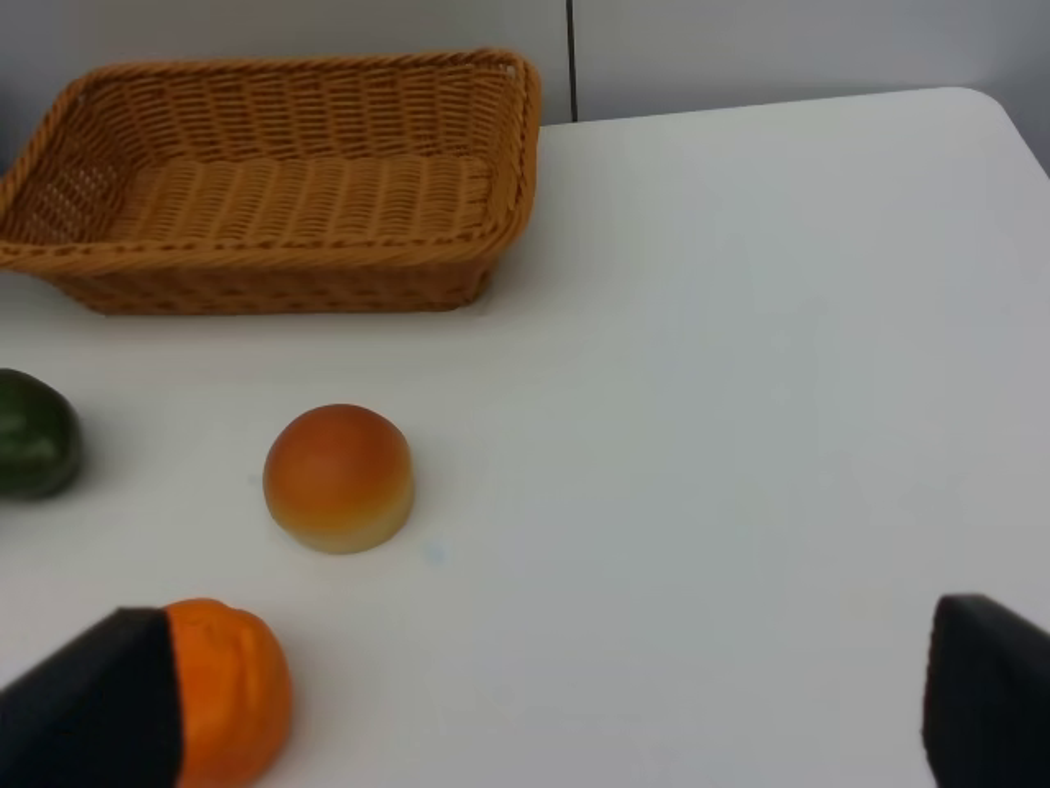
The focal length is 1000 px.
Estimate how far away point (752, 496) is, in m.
0.454
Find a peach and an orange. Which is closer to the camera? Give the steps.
Peach: at (338, 475), depth ≈ 41.9 cm
Orange: at (228, 690), depth ≈ 34.5 cm
Comparison: 34.5 < 41.9
Closer: orange
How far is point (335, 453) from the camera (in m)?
0.421
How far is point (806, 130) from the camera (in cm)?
63.9
